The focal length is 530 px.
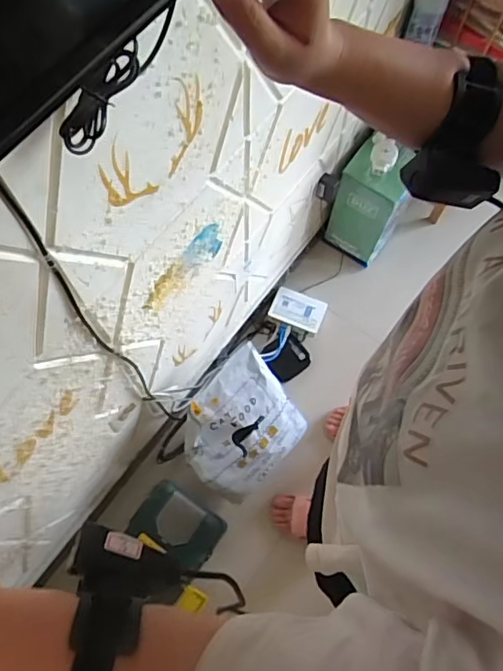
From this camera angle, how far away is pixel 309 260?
151.9cm

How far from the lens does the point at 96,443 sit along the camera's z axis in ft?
3.375

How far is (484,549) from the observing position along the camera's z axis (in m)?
0.222

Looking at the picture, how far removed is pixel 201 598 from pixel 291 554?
23.9 centimetres

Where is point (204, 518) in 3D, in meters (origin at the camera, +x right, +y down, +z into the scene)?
(-0.100, 0.391, 1.139)

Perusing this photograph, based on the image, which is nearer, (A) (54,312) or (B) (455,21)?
(A) (54,312)

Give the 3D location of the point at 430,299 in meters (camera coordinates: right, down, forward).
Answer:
(0.126, -0.025, 0.376)

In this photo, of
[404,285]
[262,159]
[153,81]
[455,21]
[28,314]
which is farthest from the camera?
[404,285]

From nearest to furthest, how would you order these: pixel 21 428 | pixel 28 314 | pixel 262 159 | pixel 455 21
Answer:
pixel 28 314, pixel 21 428, pixel 262 159, pixel 455 21

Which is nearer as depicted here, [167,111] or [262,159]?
[167,111]

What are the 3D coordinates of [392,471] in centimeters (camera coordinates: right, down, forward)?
(8.3, 8.0, 31.5)

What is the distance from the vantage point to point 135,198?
2.057ft

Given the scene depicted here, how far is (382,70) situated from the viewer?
1.166 feet

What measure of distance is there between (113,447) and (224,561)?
596 millimetres

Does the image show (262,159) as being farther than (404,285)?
No

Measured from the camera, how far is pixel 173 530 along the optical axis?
1.124m

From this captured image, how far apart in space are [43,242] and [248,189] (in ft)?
1.466

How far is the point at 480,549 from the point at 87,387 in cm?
70.3

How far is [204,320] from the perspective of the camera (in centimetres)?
114.8

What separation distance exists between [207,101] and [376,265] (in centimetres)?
98.3

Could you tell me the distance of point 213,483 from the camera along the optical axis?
120.8 cm

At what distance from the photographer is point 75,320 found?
2.236 feet

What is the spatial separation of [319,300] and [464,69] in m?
1.110
